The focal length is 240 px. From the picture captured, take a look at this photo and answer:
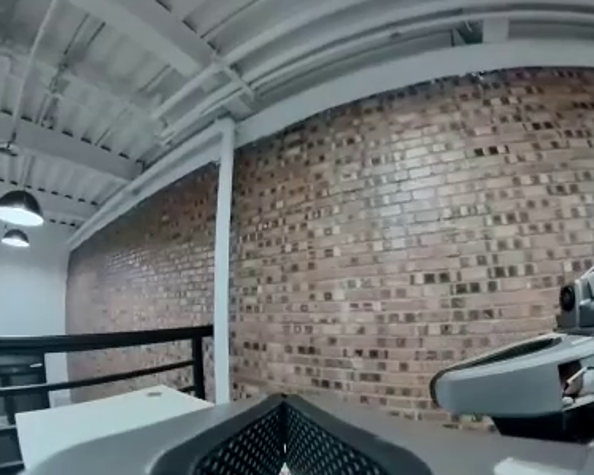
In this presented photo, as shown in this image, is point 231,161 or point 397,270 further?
point 231,161

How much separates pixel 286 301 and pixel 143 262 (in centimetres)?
184.4

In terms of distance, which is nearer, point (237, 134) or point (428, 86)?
point (428, 86)

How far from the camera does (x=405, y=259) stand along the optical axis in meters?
1.127

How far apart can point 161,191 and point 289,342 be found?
2.141 meters

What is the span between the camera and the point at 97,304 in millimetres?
2858

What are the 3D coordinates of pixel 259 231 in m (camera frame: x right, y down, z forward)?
(-0.248, -0.045, 1.597)

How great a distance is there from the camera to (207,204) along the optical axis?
76.70 inches

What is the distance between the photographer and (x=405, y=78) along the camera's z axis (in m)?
1.335

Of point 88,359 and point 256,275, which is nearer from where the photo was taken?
point 256,275

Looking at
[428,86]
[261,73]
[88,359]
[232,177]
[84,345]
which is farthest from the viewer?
[88,359]

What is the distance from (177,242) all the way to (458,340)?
2.200 meters

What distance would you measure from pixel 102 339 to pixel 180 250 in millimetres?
1175

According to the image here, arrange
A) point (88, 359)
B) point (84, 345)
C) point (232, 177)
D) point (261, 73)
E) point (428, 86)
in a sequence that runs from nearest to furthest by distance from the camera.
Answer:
point (84, 345) < point (428, 86) < point (261, 73) < point (232, 177) < point (88, 359)

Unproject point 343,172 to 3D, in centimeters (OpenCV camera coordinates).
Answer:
(27.2, -38.3, 140.1)

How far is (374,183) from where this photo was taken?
4.255 ft

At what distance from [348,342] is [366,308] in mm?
199

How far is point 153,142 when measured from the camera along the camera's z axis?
2.526 m

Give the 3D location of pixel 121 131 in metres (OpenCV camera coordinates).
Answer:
(-1.885, -1.242, 2.227)

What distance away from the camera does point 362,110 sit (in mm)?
1435

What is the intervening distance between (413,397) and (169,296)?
2028mm

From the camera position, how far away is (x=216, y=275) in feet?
4.799

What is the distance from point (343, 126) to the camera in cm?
147.3
